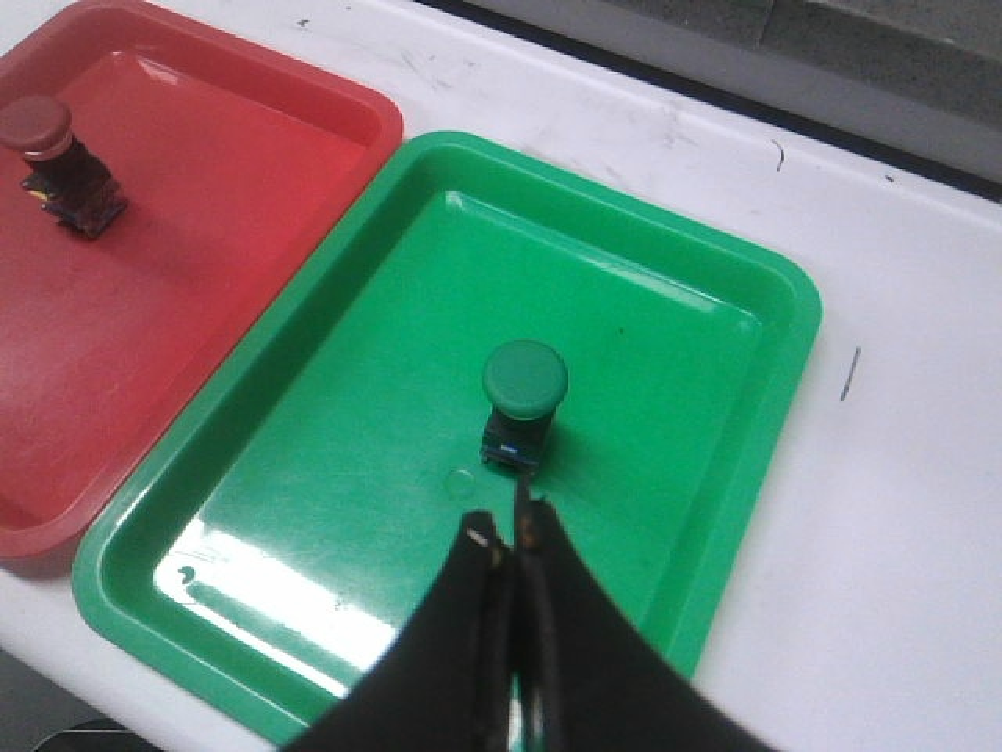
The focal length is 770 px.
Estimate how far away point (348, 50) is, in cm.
55.0
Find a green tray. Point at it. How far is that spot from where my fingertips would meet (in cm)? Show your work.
Where the fingertips would meet: pixel (515, 569), depth ≈ 11.7 cm
Green tray: pixel (262, 556), depth ≈ 36.1 cm
Ahead = object depth − fingertip depth = 36.1 − 11.7 = 24.4 cm
Right of the fingertips ≈ -11.2 cm
Down from the fingertips ≈ 6.1 cm
Total distance = √(ahead² + right² + down²) = √(24.4² + (-11.2)² + 6.1²) = 27.5 cm
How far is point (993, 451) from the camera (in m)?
0.41
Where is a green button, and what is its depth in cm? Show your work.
Position in the image: (523, 372)
Edge pixels: (482, 379), (567, 379)
Size in the image = 567 − 482 = 85 px
Real size ≈ 3.7 cm
Distance = focal length × real size ÷ size in the image = 770 × 3.7 ÷ 85 = 33.5 cm
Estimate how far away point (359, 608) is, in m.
0.35
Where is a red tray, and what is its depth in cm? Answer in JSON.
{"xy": [238, 148], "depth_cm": 49.4}
